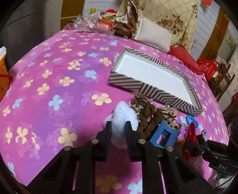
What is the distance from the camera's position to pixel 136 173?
127mm

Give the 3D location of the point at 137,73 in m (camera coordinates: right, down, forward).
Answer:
(0.061, -0.089, 0.296)

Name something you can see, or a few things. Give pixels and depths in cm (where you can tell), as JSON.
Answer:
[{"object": "striped box", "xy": [132, 86], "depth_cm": 21.5}, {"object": "leopard bow", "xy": [142, 104], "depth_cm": 19.3}, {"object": "white fluffy scrunchie", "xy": [122, 115], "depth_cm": 13.9}, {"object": "wooden chair", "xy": [221, 80]}]

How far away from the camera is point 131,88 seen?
0.222 metres

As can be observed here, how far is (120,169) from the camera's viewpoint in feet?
0.417

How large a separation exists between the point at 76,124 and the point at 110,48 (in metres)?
0.377

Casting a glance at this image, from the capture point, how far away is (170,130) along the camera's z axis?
0.546ft

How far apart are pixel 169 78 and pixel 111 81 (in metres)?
0.272

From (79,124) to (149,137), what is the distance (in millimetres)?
138

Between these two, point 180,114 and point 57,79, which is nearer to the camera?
point 57,79

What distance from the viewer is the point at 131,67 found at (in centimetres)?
31.2

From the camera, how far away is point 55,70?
230 mm

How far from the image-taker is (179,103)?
218 mm

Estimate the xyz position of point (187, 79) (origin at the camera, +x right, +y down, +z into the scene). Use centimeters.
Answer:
(32.9, -10.0, 34.0)

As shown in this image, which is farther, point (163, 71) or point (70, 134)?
point (163, 71)

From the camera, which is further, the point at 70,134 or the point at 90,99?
the point at 90,99

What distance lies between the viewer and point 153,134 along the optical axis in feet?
0.498

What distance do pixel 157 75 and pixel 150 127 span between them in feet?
0.785
